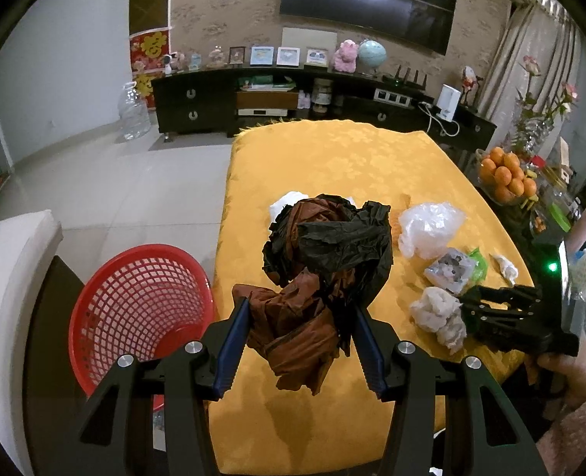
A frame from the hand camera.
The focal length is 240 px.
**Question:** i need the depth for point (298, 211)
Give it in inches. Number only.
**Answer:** 5.0

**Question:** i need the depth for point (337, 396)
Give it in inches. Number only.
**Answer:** 7.2

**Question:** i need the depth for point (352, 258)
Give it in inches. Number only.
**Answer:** 4.0

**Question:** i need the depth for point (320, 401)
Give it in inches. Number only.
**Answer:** 7.1

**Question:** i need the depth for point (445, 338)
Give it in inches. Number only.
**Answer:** 8.1

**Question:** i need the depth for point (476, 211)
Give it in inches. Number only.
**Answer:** 15.8

